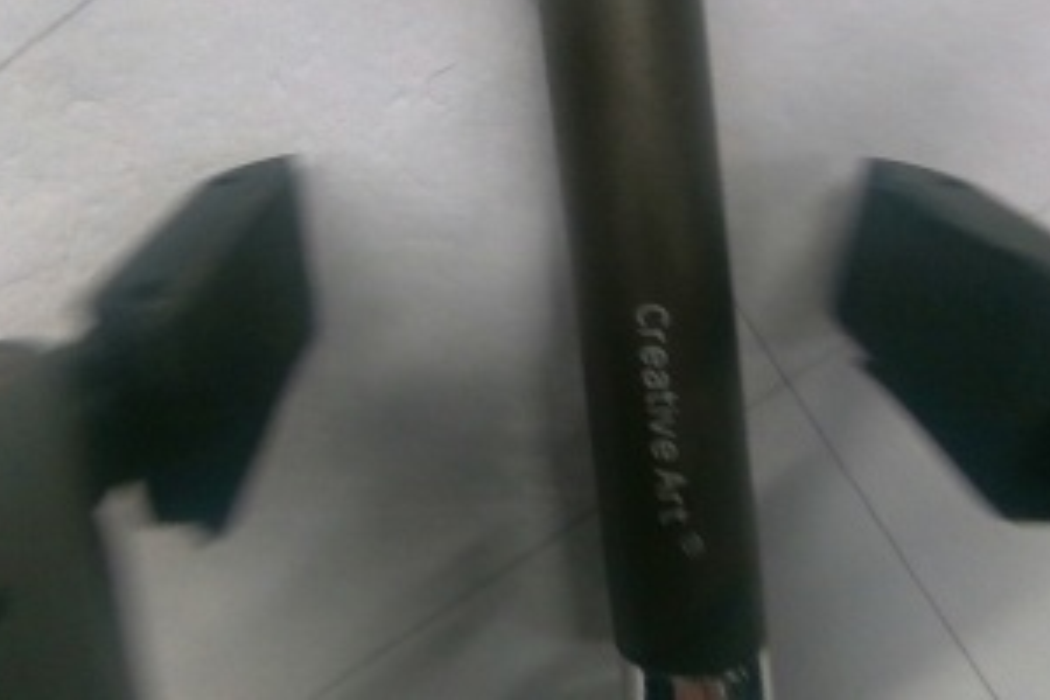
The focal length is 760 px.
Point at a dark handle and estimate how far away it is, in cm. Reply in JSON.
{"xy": [652, 295], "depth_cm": 8.3}
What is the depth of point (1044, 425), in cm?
6.5
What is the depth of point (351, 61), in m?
0.097
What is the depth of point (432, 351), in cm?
10.3
